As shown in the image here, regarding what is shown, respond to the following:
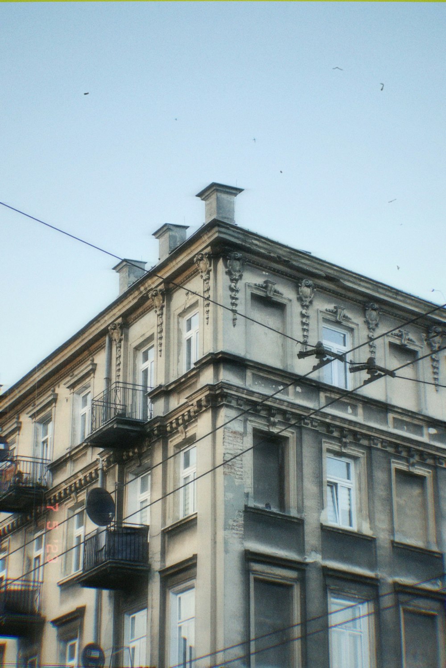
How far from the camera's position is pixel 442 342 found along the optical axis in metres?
29.8

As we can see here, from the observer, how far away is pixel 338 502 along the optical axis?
26.0 meters

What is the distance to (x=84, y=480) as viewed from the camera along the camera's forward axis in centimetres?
2955

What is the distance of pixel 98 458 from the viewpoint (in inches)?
1136

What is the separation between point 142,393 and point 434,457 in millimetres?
7168

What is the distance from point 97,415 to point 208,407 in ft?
16.9

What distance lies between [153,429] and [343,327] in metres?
5.25

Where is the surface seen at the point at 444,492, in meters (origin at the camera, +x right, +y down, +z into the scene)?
(5.30, 3.79, 28.16)

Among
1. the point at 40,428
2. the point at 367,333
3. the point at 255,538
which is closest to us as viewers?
the point at 255,538

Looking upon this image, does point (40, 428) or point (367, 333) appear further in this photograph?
point (40, 428)

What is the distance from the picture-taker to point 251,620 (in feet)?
75.4

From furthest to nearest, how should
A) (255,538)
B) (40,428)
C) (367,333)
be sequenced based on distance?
(40,428) > (367,333) > (255,538)

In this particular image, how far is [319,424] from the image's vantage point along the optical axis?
1032 inches

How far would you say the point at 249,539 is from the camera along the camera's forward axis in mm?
23719

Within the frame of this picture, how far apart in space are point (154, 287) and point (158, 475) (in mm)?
4698

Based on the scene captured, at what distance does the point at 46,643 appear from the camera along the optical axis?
29297 millimetres

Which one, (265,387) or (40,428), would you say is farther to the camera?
(40,428)

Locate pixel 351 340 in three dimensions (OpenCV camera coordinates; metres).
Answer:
(3.07, 0.17, 28.23)

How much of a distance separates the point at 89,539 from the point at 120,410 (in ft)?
10.3

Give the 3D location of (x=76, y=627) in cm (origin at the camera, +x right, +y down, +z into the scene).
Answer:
(-349, 701, 2809)

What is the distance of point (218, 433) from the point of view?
2444 centimetres

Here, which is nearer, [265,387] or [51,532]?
[265,387]

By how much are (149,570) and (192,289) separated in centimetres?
639
